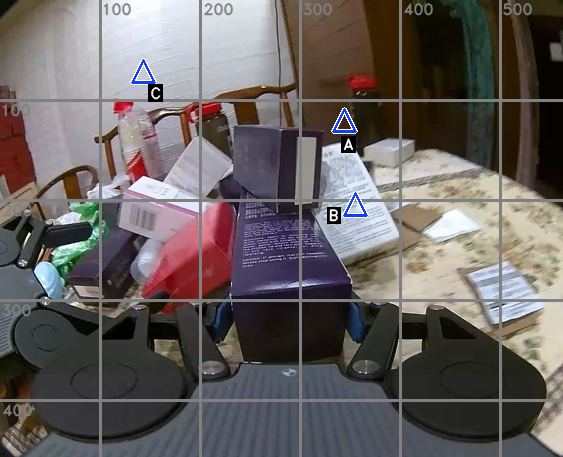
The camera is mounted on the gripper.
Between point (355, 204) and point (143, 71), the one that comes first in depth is point (355, 204).
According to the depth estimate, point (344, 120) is 92.5 cm from the camera.
